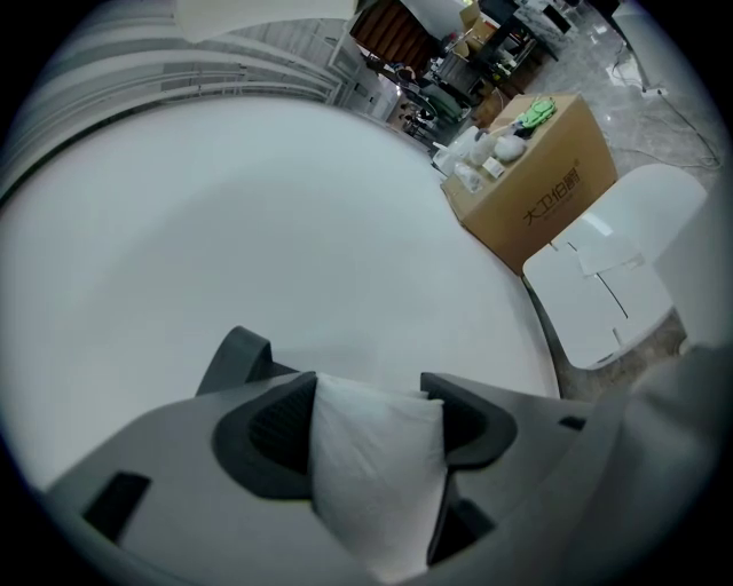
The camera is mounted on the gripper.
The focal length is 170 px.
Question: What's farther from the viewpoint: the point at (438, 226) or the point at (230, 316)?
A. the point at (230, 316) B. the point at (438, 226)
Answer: B

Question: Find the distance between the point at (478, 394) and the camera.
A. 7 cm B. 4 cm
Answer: A

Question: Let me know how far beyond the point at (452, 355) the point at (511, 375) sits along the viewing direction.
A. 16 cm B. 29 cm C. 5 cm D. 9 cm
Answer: C

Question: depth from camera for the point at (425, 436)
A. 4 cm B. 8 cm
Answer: B

